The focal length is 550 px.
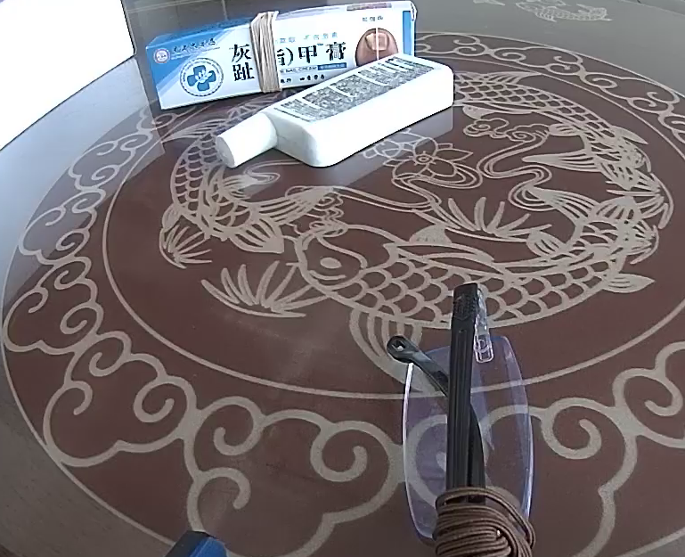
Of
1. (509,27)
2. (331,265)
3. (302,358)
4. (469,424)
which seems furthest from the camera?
(509,27)

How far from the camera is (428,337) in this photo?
150 mm

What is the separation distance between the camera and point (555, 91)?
25.9 cm

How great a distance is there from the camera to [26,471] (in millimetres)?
138

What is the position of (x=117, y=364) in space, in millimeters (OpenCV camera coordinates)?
(-72, 24, 162)

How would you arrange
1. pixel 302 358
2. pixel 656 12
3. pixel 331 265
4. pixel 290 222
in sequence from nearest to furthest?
1. pixel 302 358
2. pixel 331 265
3. pixel 290 222
4. pixel 656 12

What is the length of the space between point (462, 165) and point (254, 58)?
0.136 meters

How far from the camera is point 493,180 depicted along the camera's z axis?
0.202 metres

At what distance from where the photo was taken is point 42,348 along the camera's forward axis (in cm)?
17.5

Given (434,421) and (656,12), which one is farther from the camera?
(656,12)

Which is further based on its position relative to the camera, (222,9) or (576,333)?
(222,9)

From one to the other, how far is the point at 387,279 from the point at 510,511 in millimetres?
95

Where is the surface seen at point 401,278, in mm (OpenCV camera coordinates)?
(18, 0, 168)

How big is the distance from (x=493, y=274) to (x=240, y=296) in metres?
0.080

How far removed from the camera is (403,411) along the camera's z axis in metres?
0.133

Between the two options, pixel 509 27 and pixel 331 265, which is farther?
pixel 509 27

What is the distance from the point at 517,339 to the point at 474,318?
0.106 feet

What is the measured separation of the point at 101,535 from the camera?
12.1cm

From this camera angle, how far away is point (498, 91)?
263 mm

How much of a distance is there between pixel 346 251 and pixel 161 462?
88 millimetres

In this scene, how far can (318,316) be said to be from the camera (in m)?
0.162

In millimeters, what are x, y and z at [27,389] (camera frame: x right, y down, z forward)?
(-109, 31, 162)

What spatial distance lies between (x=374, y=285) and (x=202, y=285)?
0.059m
